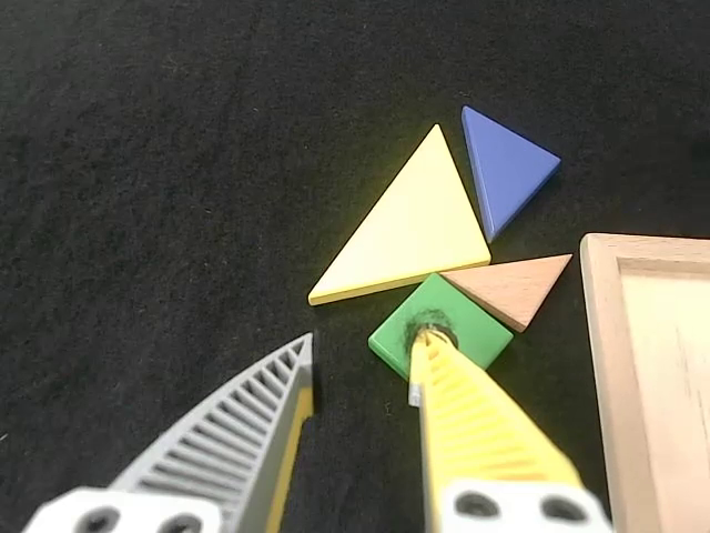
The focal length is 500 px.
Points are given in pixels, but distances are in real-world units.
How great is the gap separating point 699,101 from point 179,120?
22.9 centimetres

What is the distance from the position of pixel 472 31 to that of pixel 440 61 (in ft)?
0.084

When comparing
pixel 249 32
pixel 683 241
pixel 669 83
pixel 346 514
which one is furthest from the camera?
pixel 249 32

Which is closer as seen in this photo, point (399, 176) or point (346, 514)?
point (346, 514)

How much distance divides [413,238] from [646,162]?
0.342 feet

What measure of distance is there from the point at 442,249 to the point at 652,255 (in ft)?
0.250

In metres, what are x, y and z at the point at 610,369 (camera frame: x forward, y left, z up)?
(0.164, -0.087, -0.035)

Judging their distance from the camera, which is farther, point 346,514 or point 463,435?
point 346,514

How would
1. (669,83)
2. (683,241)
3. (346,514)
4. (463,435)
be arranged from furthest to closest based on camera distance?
(669,83) > (683,241) > (346,514) > (463,435)

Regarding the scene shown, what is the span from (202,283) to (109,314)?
36 mm

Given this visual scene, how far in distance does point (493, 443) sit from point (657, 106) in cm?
19.4

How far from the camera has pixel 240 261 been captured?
19.5 cm

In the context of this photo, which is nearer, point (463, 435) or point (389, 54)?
point (463, 435)

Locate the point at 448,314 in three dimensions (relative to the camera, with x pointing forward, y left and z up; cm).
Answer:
(17.0, -3.6, -1.8)

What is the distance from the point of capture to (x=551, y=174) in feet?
0.677

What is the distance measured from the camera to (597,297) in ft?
0.573

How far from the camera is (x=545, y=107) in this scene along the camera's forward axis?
8.77 inches

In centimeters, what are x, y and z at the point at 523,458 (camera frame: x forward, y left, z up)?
(8.6, -3.1, -3.4)

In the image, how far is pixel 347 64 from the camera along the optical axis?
241 mm

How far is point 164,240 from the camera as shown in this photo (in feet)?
0.660

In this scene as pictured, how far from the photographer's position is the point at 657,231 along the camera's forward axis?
0.191 m

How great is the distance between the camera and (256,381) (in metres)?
0.103

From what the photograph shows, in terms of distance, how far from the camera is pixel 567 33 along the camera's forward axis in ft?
0.798
